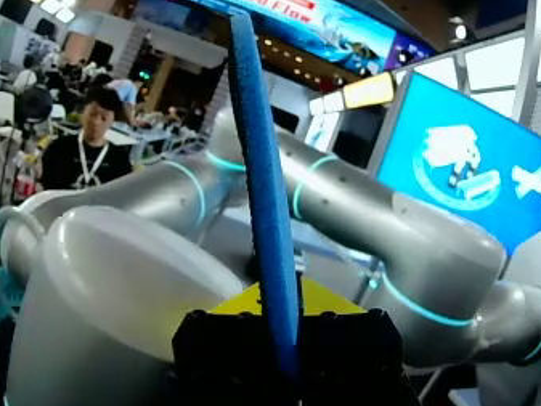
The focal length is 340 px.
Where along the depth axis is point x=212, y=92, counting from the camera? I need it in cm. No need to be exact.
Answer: 654 centimetres from the camera.
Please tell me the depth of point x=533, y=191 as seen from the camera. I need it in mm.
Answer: Somewhere near 1398 millimetres.
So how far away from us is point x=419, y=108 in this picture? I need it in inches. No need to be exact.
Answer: Somewhere near 55 inches.
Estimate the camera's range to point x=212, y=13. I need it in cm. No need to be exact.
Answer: Maybe 604 centimetres.
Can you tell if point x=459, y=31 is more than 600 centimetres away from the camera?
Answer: No
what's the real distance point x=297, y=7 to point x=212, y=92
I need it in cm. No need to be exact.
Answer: My estimate is 243 centimetres.
